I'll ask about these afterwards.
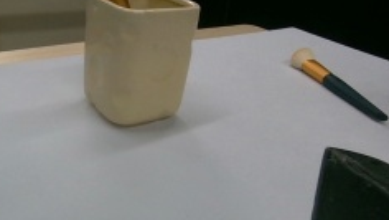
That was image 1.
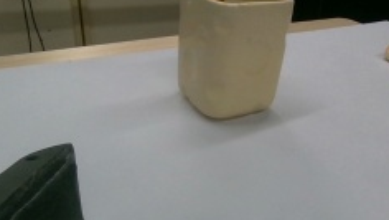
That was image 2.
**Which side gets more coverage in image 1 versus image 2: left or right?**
right

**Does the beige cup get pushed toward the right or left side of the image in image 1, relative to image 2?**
left

